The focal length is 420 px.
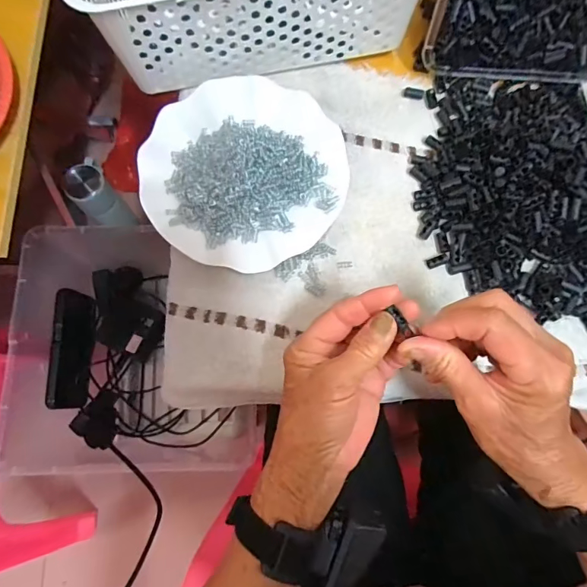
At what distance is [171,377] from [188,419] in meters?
0.295

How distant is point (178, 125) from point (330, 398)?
290mm

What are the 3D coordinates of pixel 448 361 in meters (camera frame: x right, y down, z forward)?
(0.100, 0.044, 0.271)

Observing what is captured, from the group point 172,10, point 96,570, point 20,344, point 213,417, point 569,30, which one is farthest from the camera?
point 96,570

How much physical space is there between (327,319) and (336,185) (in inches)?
5.65

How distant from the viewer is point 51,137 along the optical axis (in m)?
0.722

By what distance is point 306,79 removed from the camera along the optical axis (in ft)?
1.396

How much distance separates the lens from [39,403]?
1.773ft

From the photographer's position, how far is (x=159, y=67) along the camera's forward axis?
15.37 inches

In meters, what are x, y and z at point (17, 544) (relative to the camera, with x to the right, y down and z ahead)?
(-0.393, 0.356, 0.603)

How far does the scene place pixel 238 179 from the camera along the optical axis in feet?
1.256

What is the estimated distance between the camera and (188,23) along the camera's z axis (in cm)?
35.1

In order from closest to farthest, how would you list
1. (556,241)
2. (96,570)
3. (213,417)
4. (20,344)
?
(556,241)
(20,344)
(213,417)
(96,570)

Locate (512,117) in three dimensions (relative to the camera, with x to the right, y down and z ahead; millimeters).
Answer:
(207, -167, 402)

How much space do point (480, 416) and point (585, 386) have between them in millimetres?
168

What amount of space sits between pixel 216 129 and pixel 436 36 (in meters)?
0.222

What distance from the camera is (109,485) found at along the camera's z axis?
0.865 metres

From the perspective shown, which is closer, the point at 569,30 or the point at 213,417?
the point at 569,30

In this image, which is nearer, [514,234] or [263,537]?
[263,537]

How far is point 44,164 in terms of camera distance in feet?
2.255

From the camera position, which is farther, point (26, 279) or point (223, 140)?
point (26, 279)

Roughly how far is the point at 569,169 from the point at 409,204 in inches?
5.13

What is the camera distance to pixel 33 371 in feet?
1.762
